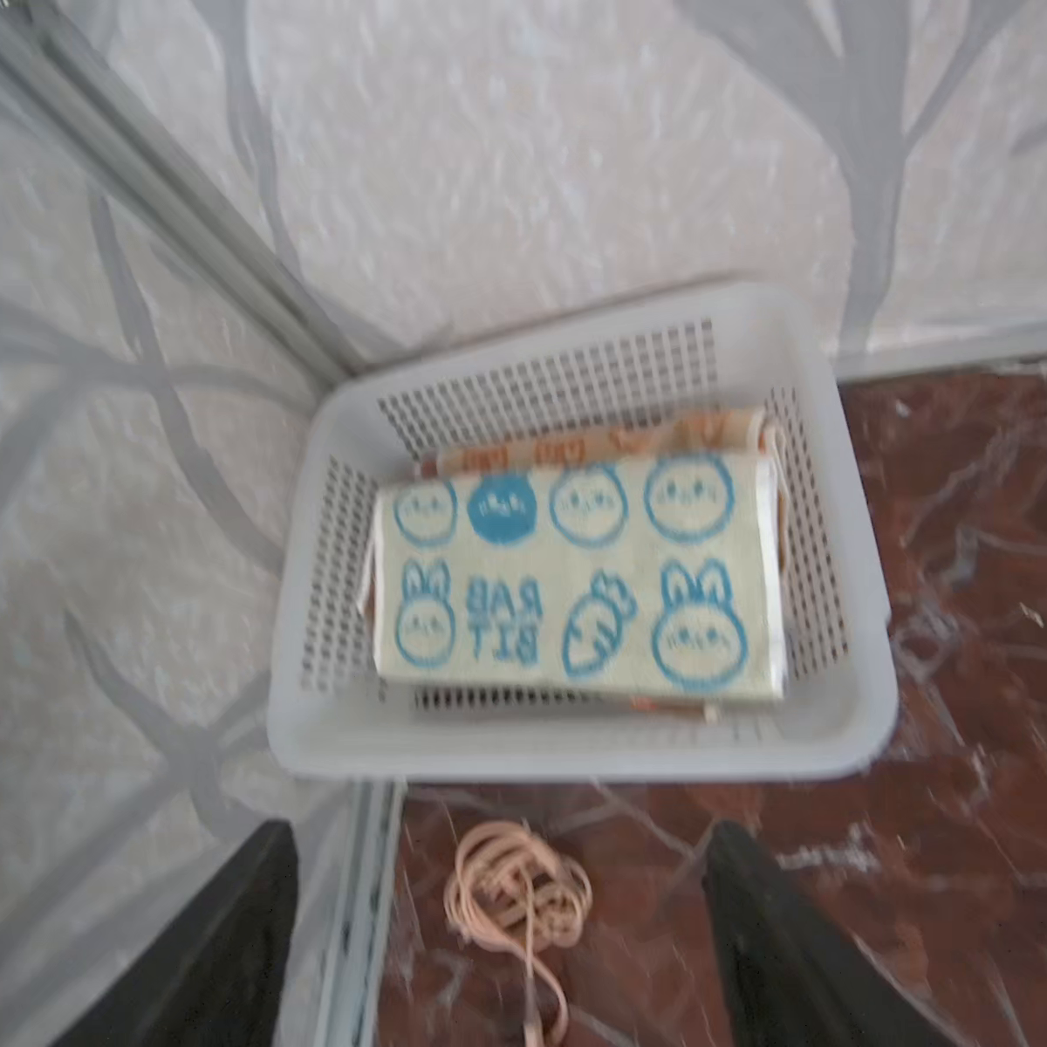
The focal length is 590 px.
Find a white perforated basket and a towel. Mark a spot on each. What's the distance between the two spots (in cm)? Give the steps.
White perforated basket: at (706, 346), depth ≈ 38.8 cm
Towel: at (589, 576), depth ≈ 35.7 cm
Difference in the image plane ≈ 16.1 cm
Depth difference = 38.8 − 35.7 = 3.1 cm
Straight-line distance = √(difference in the image plane² + depth difference²) = √(16.1² + 3.1²) = 16.4 cm
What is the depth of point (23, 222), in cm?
29.6
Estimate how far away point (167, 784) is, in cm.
35.6
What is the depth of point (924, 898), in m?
0.310
